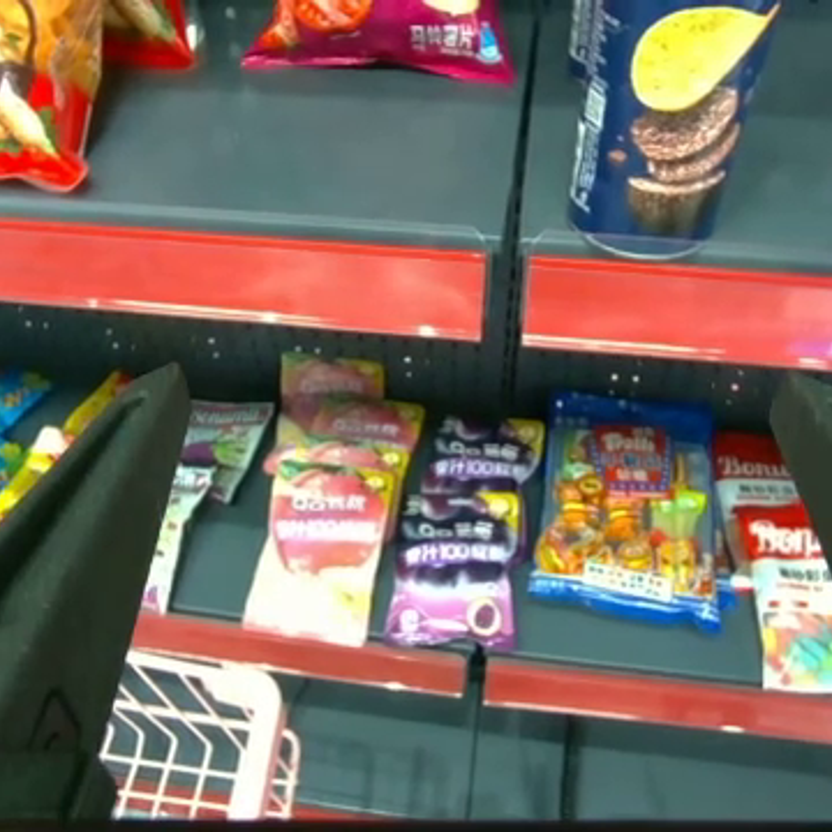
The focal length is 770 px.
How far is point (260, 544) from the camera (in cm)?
71.1
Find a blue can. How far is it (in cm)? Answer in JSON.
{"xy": [678, 54], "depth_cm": 27.2}
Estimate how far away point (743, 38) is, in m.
0.266
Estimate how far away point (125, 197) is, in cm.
37.0
